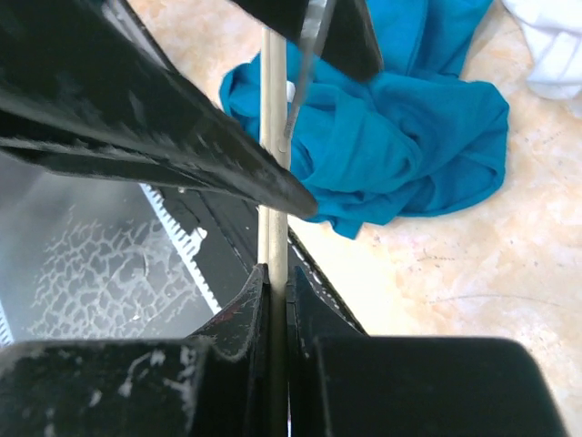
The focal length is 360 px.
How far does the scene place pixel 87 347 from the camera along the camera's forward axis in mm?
33

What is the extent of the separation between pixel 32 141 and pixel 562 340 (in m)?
0.368

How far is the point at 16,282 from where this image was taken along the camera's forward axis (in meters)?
0.573

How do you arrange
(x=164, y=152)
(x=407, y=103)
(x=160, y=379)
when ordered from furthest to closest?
(x=407, y=103), (x=164, y=152), (x=160, y=379)

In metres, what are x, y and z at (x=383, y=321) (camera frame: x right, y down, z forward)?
(0.090, 0.097, 0.346)

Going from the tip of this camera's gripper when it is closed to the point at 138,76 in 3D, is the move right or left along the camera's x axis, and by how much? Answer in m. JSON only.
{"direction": "left", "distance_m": 0.021}

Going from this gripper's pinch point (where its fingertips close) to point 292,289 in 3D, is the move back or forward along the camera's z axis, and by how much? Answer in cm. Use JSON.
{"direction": "back", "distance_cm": 4.0}

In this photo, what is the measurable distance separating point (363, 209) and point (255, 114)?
152mm

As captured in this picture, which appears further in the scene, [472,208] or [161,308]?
[161,308]

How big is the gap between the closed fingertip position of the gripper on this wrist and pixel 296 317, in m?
0.060

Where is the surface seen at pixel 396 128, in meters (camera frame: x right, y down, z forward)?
(0.081, -0.071, 0.274)

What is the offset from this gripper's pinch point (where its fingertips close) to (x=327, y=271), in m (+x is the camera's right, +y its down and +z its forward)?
(0.042, 0.032, 0.224)

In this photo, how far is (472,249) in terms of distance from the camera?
32.1 centimetres

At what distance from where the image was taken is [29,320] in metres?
0.549

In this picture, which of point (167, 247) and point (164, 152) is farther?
point (167, 247)

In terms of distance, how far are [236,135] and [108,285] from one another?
48.9 centimetres

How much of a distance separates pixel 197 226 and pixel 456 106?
30.9 cm

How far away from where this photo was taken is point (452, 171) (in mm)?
324

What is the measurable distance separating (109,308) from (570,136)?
1.815 feet

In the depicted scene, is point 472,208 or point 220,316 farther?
point 472,208

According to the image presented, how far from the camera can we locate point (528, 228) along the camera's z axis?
0.305 m

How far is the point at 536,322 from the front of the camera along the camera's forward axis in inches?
11.65

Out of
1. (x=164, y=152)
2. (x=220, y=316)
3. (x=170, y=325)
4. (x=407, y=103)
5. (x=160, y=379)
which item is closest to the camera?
(x=160, y=379)

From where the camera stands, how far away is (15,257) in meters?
0.582

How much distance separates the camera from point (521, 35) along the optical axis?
0.323 metres

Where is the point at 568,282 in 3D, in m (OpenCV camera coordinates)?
(0.229, 0.050, 0.290)

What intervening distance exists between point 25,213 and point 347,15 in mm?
669
